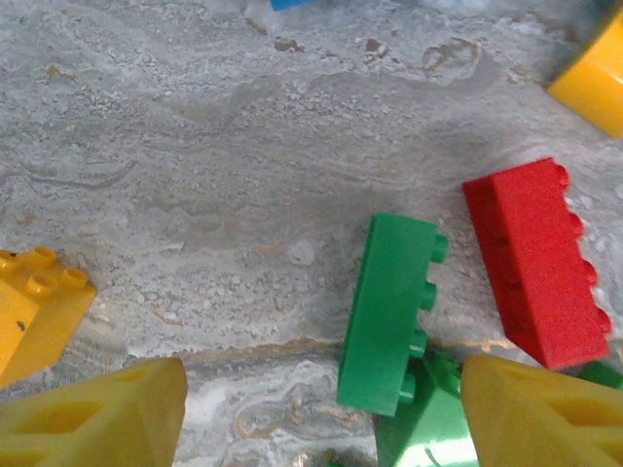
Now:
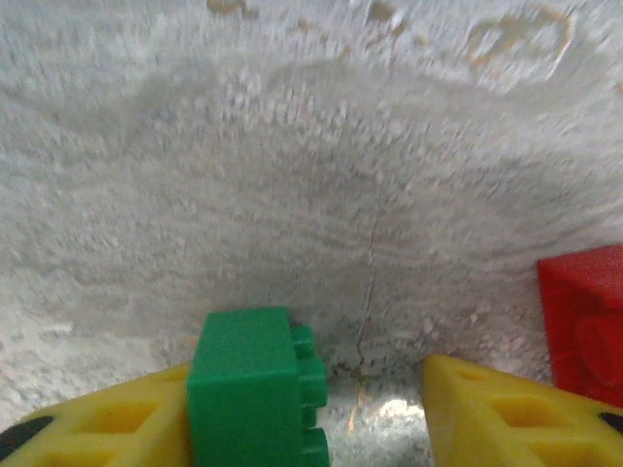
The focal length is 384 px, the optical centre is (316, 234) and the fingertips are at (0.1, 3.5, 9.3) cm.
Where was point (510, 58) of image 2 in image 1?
[447, 67]
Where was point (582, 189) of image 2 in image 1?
[497, 137]
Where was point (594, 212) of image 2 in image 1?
[505, 151]
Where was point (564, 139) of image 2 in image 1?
[483, 109]
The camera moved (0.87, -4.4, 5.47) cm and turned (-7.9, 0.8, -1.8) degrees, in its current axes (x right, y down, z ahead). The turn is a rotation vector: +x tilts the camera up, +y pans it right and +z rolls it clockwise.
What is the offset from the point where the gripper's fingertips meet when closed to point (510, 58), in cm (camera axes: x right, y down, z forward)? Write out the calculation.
Match in image 1: (447, 67)
Lens distortion: small
Corrected for the turn = (447, 67) rotated by (7.9, -0.8, 1.8) degrees = (457, 5)
Parallax in x = 457 - 510 = -53 px
Pixels from centre = 457 - 316 = 141 px
Depth = (focal length * move right - pixels from centre * move ahead) / parallax = (384 * 0.87 - 141 * 5.47) / (-53) = (334.08 - 771.27) / (-53) = -437.19 / (-53) = 8.2 cm
Right of the camera = (x - centre x) * depth / focal length = (510 - 316) * 8.2 / 384 = 4.1 cm
Down from the camera = (y - centre y) * depth / focal length = (58 - 234) * 8.2 / 384 = -3.8 cm
From the fingertips = (right, down, depth) - fingertips = (4.1, -3.8, 8.2) - (0.1, 3.5, 9.3) = (4.0, -7.3, -1.1) cm
Between the fingers? no
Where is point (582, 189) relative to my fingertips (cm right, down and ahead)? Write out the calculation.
Match in image 1: (497, 137)
Lens distortion: small
Corrected for the turn = (497, 137) rotated by (7.9, -0.8, 1.8) degrees = (502, 85)
Parallax in y = 85 - 189 = -104 px
Pixels from centre = 85 - 234 = -149 px
Depth = (focal length * move down - pixels from centre * move ahead) / parallax = (384 * (-4.4) - (-149) * 5.47) / (-104) = (-1689.6 - (-815.03)) / (-104) = -874.57 / (-104) = 8.4 cm
Right of the camera = (x - centre x) * depth / focal length = (582 - 316) * 8.4 / 384 = 5.8 cm
Down from the camera = (y - centre y) * depth / focal length = (189 - 234) * 8.4 / 384 = -1.0 cm
From the fingertips = (right, down, depth) - fingertips = (5.8, -1.0, 8.4) - (0.1, 3.5, 9.3) = (5.7, -4.5, -0.9) cm
Between the fingers? no
